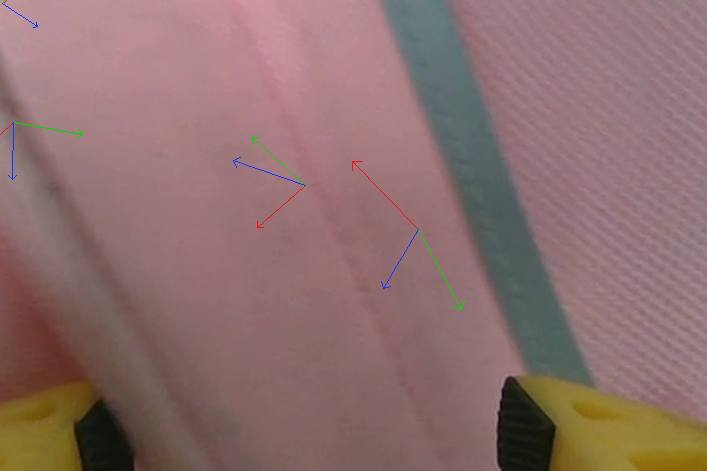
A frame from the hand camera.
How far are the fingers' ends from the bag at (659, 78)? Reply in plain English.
From the fingertips, the distance to the bag at (659, 78) comes to 7.1 centimeters.

